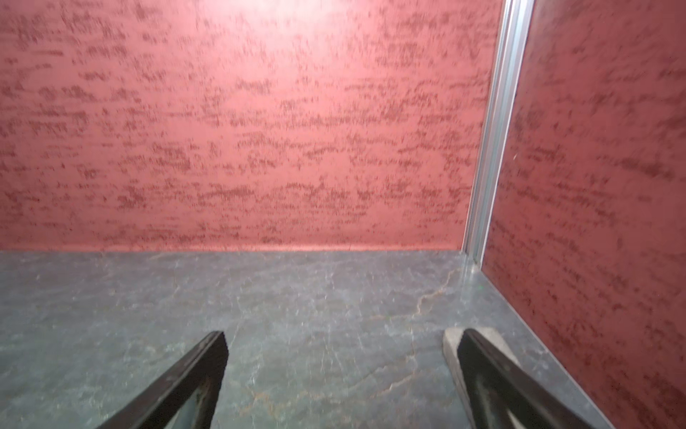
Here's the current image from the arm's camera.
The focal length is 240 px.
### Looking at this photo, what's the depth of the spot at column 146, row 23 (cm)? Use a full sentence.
In this image, the depth of the spot at column 146, row 23 is roughly 43.1 cm.

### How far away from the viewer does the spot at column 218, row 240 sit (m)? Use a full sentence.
From where the picture was taken, the spot at column 218, row 240 is about 0.575 m away.

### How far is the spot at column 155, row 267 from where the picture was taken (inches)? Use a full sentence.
Looking through the camera, the spot at column 155, row 267 is about 19.4 in away.

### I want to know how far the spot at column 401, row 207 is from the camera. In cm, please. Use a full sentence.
The spot at column 401, row 207 appears at a camera distance of 53.7 cm.

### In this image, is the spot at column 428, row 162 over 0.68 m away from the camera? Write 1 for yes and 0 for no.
0

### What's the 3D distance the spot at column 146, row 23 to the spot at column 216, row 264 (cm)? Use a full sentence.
The direct distance between the spot at column 146, row 23 and the spot at column 216, row 264 works out to 43.1 cm.

